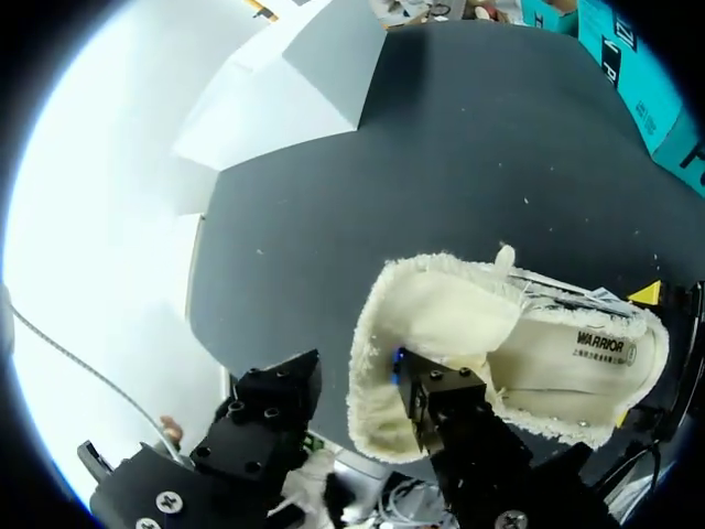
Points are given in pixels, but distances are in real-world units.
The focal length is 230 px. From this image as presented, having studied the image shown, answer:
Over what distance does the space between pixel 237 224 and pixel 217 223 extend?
0.09m

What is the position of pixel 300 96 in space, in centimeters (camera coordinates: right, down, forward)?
(-6.4, -18.8, 19.4)

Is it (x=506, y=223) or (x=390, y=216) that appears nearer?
(x=506, y=223)

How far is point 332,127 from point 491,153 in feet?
0.63

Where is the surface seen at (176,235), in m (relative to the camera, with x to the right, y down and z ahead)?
(-0.959, -0.187, 0.937)

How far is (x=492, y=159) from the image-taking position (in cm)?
17.4

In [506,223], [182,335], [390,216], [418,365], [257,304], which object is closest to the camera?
[418,365]

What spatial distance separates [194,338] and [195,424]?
725mm

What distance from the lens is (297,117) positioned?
0.770 feet

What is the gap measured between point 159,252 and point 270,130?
116.8 centimetres

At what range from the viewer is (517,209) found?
0.16 metres

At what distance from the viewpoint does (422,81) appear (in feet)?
0.71

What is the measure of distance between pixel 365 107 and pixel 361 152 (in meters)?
0.08

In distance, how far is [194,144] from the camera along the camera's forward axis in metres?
0.30

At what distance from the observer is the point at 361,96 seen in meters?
0.25

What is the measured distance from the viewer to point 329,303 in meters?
0.24

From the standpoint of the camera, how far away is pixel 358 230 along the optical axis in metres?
0.23

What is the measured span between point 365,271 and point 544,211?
0.589 ft

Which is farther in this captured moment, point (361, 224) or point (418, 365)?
point (361, 224)

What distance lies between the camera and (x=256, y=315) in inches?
11.72

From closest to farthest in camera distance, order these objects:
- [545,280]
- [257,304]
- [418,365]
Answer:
[418,365] → [545,280] → [257,304]

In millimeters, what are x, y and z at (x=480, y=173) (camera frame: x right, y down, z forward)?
(112, -89, 180)

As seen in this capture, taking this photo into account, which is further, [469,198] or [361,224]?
[361,224]
